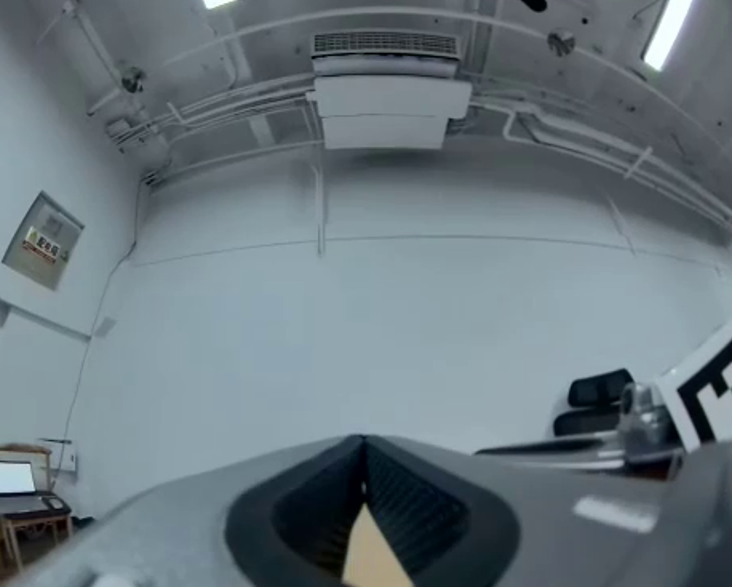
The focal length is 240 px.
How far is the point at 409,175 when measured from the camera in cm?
172.8

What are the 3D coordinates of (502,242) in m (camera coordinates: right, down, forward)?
(0.880, -0.342, 1.454)

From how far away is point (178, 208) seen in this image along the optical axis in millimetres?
1686

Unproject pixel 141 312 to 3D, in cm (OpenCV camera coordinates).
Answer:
(-153.6, 9.6, 127.5)

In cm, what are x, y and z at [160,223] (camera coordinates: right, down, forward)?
(-171.5, -63.8, 163.2)

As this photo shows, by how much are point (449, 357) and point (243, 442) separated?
1106mm

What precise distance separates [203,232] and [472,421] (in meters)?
2.07

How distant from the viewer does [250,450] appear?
939mm

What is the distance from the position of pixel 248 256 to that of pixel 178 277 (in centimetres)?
54.4

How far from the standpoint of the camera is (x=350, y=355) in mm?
1151

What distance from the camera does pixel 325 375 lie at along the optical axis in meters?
1.11

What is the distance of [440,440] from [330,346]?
697 millimetres

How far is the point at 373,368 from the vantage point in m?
1.12

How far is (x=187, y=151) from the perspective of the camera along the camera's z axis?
1670 millimetres

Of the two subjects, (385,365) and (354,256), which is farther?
(354,256)

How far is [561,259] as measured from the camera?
1.40m

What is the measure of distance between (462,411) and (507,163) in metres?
2.03

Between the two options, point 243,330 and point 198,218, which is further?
point 198,218

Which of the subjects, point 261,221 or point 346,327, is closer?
point 346,327

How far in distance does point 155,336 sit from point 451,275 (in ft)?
6.06

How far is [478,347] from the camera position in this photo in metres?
1.16
